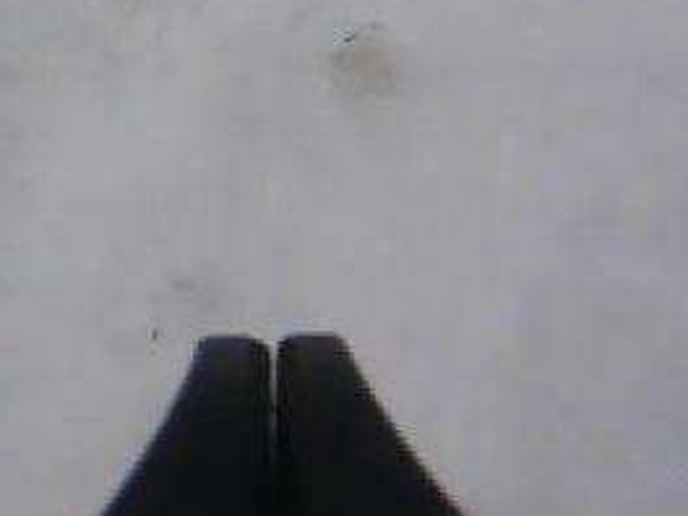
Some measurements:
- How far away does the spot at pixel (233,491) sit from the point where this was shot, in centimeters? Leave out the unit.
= 9.0
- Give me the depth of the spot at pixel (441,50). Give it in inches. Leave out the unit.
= 10.5
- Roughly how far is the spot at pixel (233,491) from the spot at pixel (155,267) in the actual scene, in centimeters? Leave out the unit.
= 15.6
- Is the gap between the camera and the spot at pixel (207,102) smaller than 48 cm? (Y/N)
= Y.
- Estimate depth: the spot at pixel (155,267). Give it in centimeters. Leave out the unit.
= 24.4
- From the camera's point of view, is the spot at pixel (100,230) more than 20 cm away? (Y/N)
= Y.
